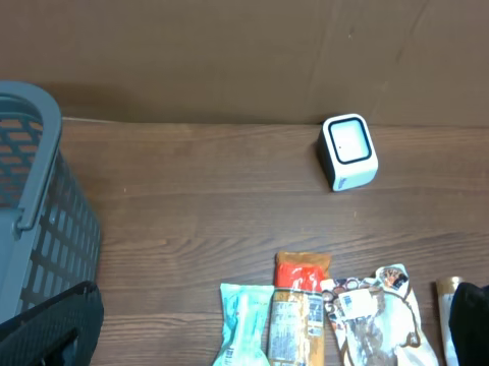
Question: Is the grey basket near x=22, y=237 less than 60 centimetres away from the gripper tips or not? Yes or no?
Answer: Yes

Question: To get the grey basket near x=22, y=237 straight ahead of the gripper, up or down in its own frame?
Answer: Down

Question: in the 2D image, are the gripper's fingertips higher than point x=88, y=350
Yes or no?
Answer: Yes

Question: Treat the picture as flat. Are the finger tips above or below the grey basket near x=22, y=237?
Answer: Below

